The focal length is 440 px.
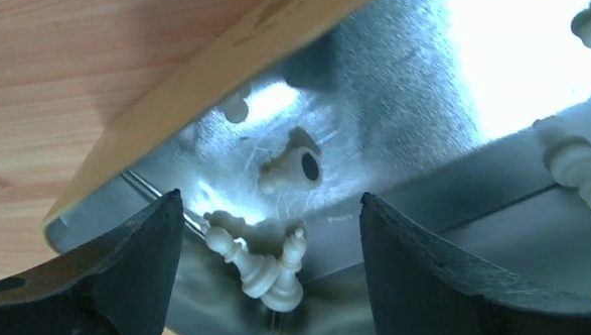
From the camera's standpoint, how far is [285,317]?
0.668ft

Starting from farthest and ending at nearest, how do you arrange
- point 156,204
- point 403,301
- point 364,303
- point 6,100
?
point 364,303, point 6,100, point 156,204, point 403,301

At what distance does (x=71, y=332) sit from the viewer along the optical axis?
66 millimetres

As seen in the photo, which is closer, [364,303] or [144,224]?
[144,224]

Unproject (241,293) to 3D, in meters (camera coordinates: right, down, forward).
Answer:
(-0.024, 0.055, 0.193)

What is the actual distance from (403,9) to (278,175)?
0.070 metres

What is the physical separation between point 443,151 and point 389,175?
0.021 meters

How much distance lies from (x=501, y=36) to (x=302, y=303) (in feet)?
0.456

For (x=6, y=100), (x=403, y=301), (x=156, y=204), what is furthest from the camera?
(x=6, y=100)

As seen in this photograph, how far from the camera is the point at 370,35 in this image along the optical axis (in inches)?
5.10

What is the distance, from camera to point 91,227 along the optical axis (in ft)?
0.451

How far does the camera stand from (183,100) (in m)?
0.112

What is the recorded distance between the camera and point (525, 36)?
12.9 centimetres

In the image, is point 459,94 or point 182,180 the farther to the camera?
point 182,180

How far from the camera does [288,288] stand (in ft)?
0.615

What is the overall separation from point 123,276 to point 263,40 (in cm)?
6.0

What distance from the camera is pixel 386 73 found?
0.451ft

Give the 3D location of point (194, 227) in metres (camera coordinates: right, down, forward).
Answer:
(-0.043, 0.025, 0.185)

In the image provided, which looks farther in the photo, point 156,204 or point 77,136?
point 77,136

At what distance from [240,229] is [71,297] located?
0.393ft

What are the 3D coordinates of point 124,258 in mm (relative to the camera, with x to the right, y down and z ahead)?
(-36, 19, 89)

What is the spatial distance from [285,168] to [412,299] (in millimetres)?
72

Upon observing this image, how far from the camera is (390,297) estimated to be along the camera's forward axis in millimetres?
113
